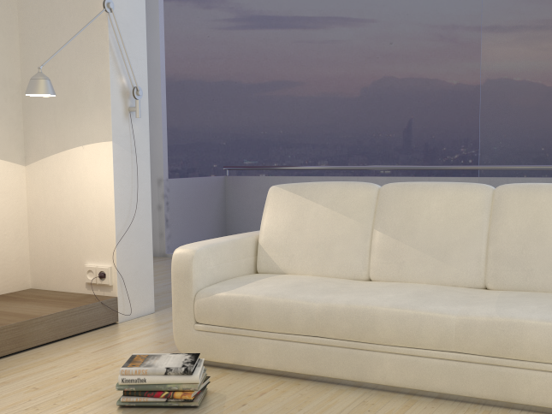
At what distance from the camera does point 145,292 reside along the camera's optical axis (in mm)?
4780

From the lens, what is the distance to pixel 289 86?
1114 centimetres

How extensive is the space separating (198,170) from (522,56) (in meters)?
5.96

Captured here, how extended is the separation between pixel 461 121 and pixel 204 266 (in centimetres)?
882

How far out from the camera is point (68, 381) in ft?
11.1

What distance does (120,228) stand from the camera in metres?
4.56

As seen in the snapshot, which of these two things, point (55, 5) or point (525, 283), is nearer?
point (525, 283)

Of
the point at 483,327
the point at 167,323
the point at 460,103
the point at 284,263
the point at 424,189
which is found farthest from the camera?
the point at 460,103

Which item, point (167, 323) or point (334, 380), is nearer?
point (334, 380)

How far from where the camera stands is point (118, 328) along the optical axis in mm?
4436

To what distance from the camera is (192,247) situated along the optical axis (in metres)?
3.64

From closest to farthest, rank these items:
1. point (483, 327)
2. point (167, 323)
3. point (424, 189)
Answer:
point (483, 327) < point (424, 189) < point (167, 323)

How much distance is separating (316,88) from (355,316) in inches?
328

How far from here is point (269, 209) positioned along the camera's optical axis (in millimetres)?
4078

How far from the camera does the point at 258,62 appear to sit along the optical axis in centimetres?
1103

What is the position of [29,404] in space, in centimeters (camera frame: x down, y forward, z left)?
(80, 307, 100)

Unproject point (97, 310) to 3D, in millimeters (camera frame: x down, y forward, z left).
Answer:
(598, 4392, 1030)

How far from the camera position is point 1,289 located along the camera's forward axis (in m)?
4.67

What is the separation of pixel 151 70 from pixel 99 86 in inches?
120

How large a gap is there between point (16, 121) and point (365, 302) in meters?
2.70

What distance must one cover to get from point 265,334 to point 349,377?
43cm

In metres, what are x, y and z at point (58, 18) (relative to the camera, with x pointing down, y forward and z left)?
(-1.12, 4.61, 1.30)
